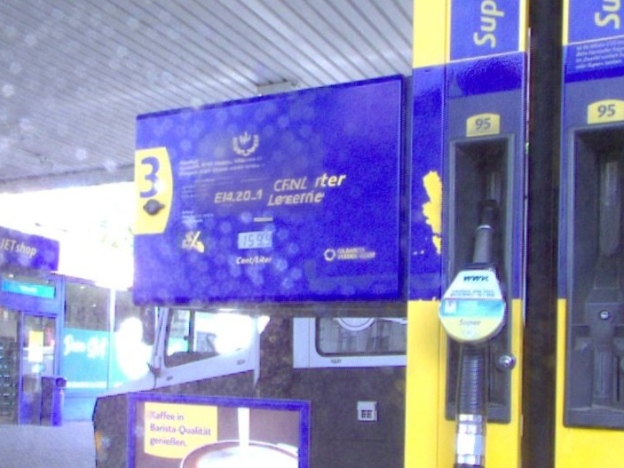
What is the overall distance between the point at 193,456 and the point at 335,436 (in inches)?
37.4

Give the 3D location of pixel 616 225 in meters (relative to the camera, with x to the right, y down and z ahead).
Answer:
(0.41, 0.00, 1.36)

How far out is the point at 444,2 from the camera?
1279 mm

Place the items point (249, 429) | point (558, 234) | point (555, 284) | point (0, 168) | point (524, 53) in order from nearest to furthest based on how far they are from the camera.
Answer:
point (558, 234) → point (555, 284) → point (524, 53) → point (249, 429) → point (0, 168)

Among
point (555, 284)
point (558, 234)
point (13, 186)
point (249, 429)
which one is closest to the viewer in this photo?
point (558, 234)

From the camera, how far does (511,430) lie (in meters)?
5.15

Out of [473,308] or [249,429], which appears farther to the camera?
[249,429]

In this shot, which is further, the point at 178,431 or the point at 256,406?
the point at 178,431

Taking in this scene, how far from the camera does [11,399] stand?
1822 cm

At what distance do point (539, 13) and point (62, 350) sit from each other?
16.5 metres

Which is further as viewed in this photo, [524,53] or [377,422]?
[377,422]

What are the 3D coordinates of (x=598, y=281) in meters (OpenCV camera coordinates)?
(0.38, 0.07, 1.31)

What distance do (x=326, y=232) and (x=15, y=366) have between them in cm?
1850

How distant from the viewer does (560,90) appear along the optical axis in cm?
146

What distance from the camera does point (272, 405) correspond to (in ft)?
19.3

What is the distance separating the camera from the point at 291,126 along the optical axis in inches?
54.7

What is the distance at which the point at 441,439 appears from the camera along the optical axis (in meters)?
5.24

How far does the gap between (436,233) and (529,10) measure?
35cm

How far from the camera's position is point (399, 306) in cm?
148

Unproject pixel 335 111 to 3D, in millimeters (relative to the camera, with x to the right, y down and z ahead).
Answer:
(27, -169, 1341)

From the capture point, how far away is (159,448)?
600 centimetres

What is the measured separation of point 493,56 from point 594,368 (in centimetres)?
42

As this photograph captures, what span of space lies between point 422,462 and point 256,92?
4146mm
